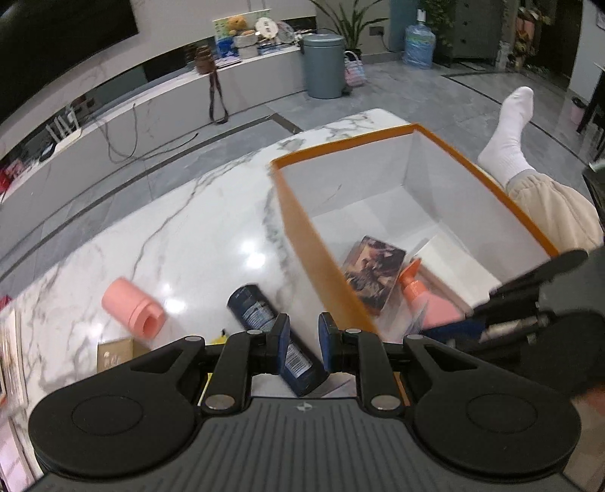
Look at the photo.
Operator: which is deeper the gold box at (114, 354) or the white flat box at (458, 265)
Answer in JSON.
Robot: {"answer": "white flat box"}
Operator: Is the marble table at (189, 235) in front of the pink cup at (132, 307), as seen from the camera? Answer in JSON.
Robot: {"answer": false}
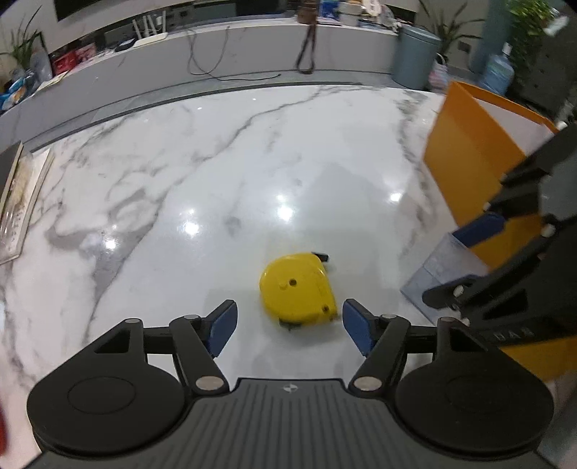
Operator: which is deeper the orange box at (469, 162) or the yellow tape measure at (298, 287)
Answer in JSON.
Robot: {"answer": "orange box"}
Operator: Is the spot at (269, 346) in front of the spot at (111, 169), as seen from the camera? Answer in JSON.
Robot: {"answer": true}
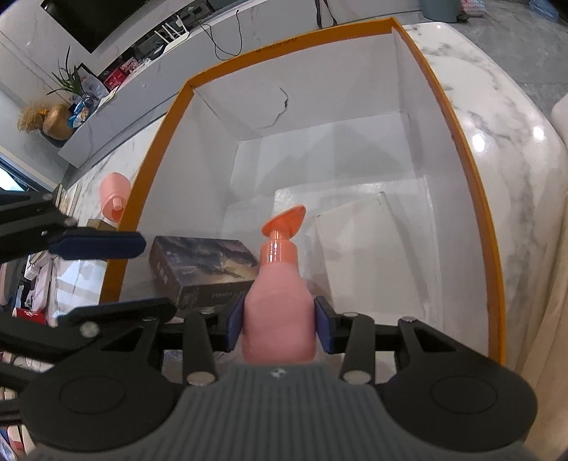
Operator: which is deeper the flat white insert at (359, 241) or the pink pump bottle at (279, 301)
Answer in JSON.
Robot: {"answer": "flat white insert"}
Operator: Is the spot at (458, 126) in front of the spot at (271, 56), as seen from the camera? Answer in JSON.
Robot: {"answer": true}
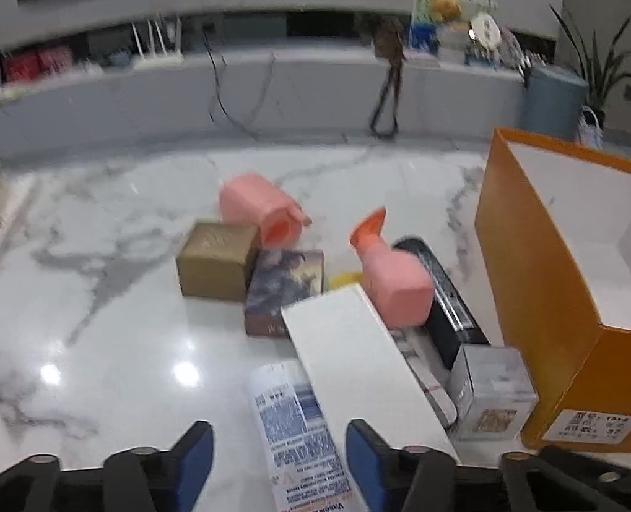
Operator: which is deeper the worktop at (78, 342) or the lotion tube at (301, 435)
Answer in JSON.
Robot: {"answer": "worktop"}
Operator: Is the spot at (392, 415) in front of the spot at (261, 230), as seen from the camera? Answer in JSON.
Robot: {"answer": true}
